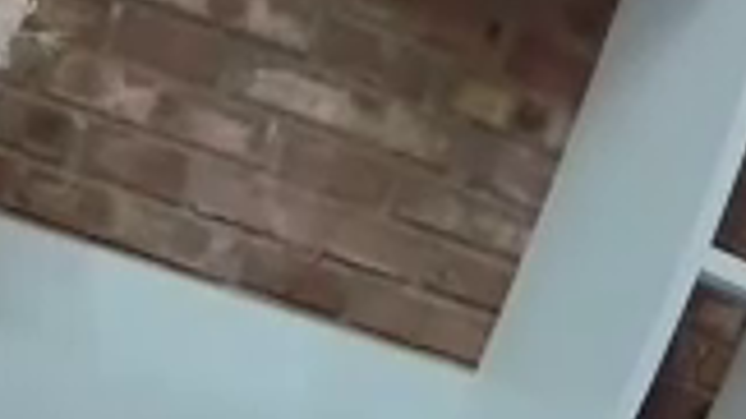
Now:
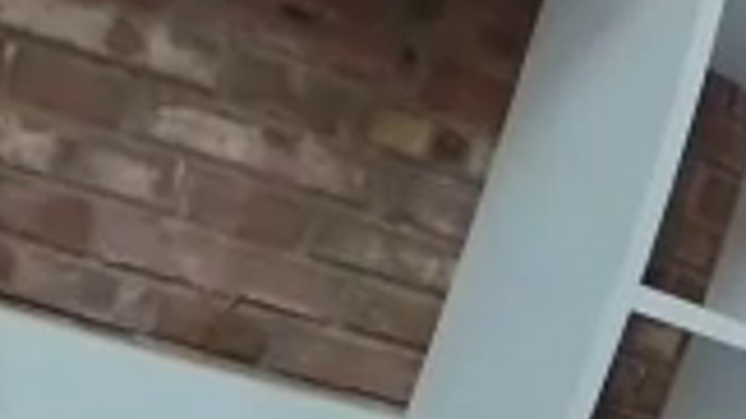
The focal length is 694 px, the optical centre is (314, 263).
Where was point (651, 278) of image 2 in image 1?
[721, 248]
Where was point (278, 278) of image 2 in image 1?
[361, 236]
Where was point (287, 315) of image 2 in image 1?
[368, 272]
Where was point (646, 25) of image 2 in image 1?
[724, 6]
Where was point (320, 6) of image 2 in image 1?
out of view
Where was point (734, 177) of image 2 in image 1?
out of view
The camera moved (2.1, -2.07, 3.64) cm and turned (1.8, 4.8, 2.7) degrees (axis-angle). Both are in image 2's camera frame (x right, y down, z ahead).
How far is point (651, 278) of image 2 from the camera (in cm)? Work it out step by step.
In image 1: (721, 248)
Lens distortion: too large to triangulate
Depth by eye ≈ 72.3 cm
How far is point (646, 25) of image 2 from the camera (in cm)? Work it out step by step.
In image 1: (724, 6)
Lens distortion: too large to triangulate
Depth by eye ≈ 40.9 cm
